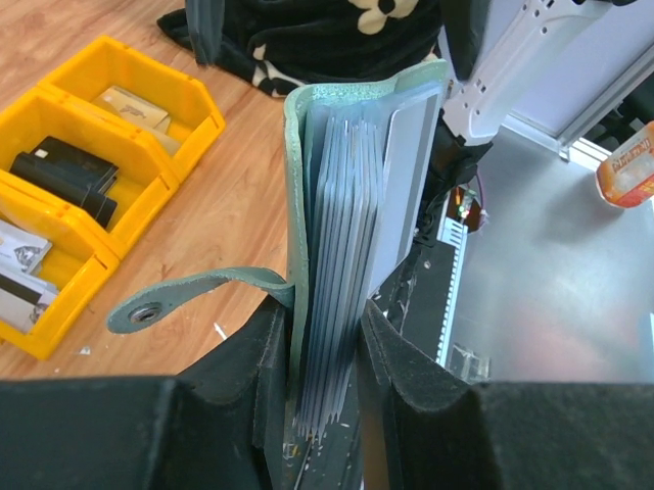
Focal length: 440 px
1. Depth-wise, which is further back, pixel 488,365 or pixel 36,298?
I think pixel 488,365.
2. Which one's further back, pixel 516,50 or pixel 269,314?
Pixel 516,50 is more distant.
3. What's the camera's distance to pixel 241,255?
The camera is 54.6 centimetres from pixel 241,255.
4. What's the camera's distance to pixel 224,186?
Close to 58.9 centimetres.
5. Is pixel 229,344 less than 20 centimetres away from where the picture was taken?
Yes.
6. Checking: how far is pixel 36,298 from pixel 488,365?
It's about 52.3 centimetres.
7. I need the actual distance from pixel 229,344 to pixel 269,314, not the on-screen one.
~2.3 centimetres
